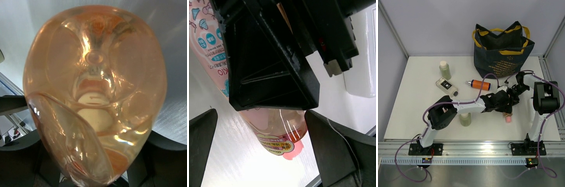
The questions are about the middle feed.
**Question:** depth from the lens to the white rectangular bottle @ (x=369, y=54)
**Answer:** Approx. 0.200 meters.

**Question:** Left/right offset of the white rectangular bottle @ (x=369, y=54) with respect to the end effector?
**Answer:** 0.142 meters to the right.

